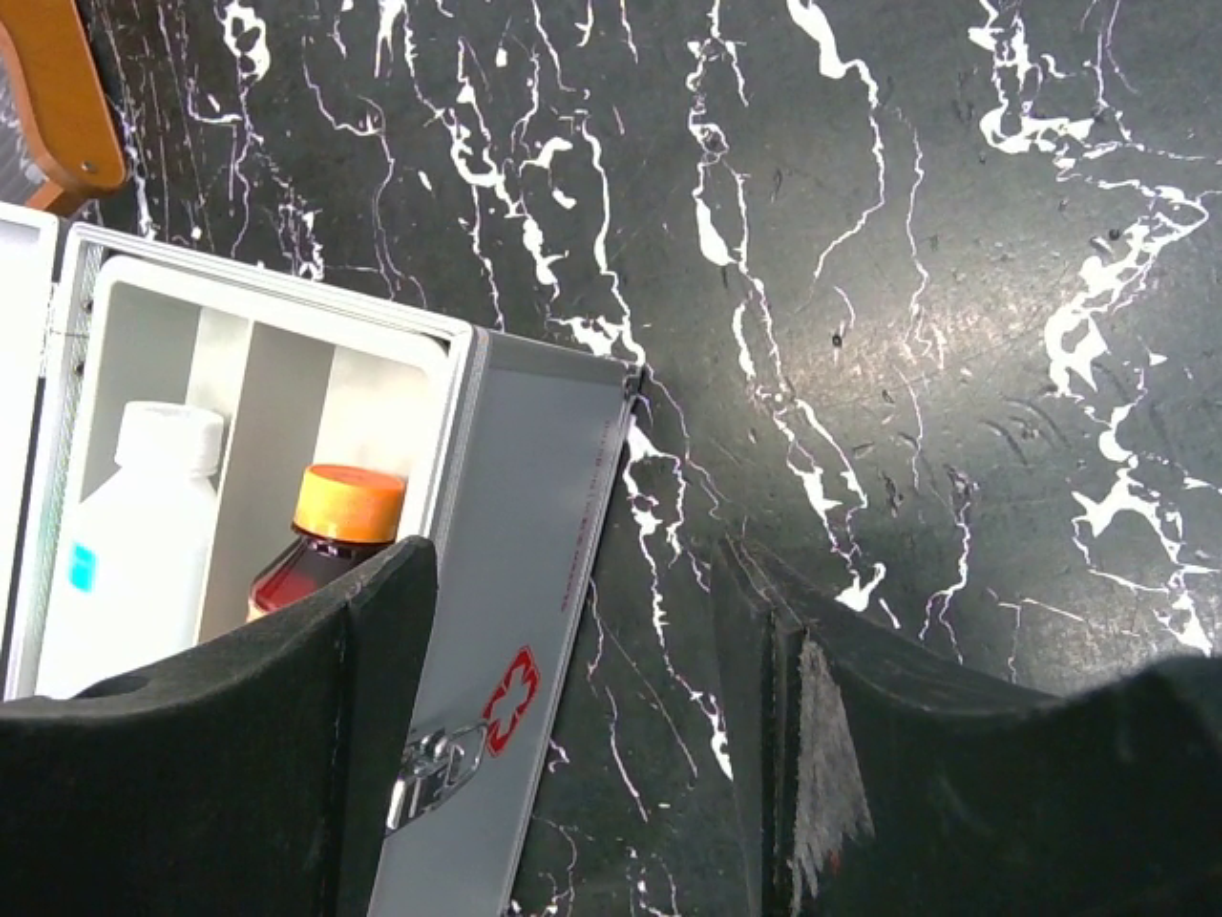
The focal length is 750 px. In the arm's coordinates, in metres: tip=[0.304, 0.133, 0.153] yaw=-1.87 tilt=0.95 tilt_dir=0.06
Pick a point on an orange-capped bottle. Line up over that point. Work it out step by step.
Orange-capped bottle: at (346, 520)
Going straight down, the gripper lands at: (748, 505)
Gap right in the picture ≈ -0.083 m
Gap up in the picture ≈ 0.001 m
Picture right, in the arm's axes = (cos(yaw), sin(yaw)) = (cos(-1.87), sin(-1.87)) = (-0.295, -0.956)
Picture up, in the arm's axes = (-sin(yaw), cos(yaw)) = (0.956, -0.295)
Move = gap right × picture right + gap up × picture up = -0.083 × (-0.295, -0.956) + 0.001 × (0.956, -0.295) = (0.025, 0.079) m
New position = tip + move = (0.304, 0.133) + (0.025, 0.079) = (0.329, 0.212) m
Distance to move = √(0.025² + 0.079²) = 0.083 m
Lined up before the move (within 0.02 m)? 0.083 ≥ 0.02, so no
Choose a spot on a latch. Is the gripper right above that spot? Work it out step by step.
Latch: at (443, 759)
Going straight down, the gripper lands at: (748, 505)
Gap right in the picture ≈ -0.073 m
Gap up in the picture ≈ -0.076 m
Picture right, in the arm's axes = (cos(yaw), sin(yaw)) = (cos(-1.87), sin(-1.87)) = (-0.295, -0.956)
Picture up, in the arm's axes = (-sin(yaw), cos(yaw)) = (0.956, -0.295)
Move = gap right × picture right + gap up × picture up = -0.073 × (-0.295, -0.956) + (-0.076) × (0.956, -0.295) = (-0.051, 0.092) m
New position = tip + move = (0.304, 0.133) + (-0.051, 0.092) = (0.253, 0.225) m
Distance to move = √((-0.051)² + 0.092²) = 0.105 m
Lined up (within 0.02 m)? 0.105 ≥ 0.02, so no
